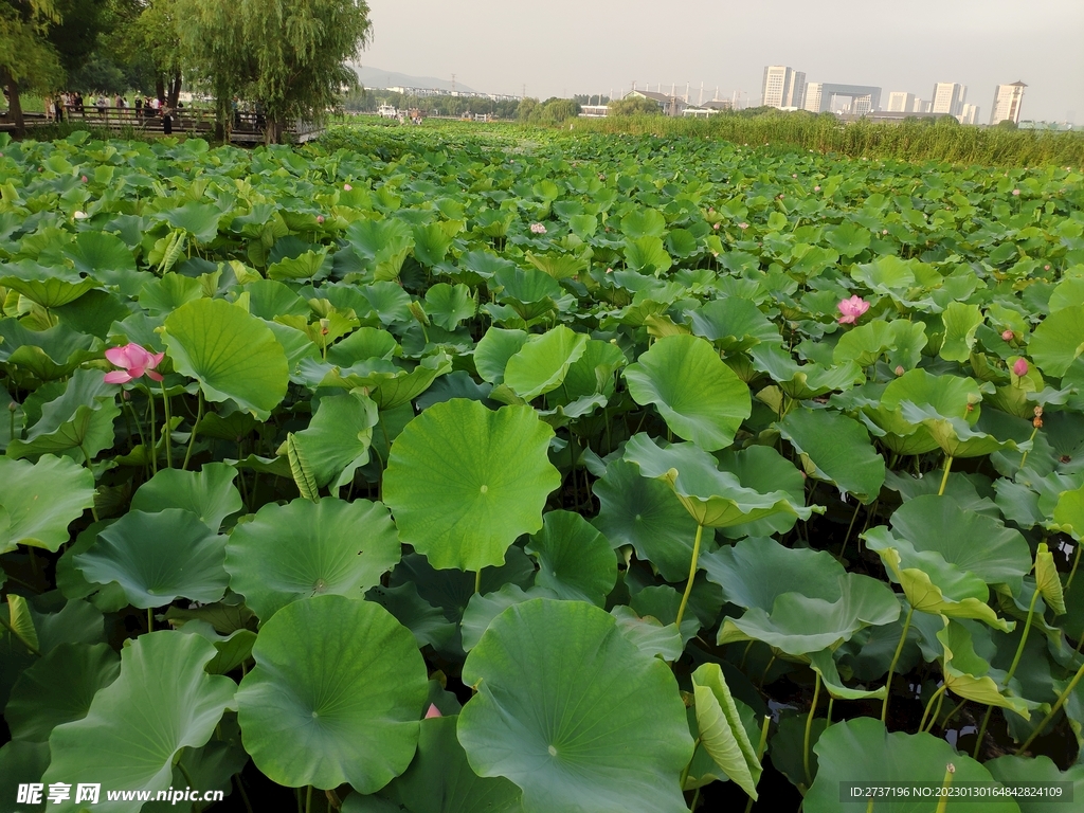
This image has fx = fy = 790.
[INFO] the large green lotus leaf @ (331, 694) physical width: 1.3 ft
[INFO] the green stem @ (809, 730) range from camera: 5.9 ft
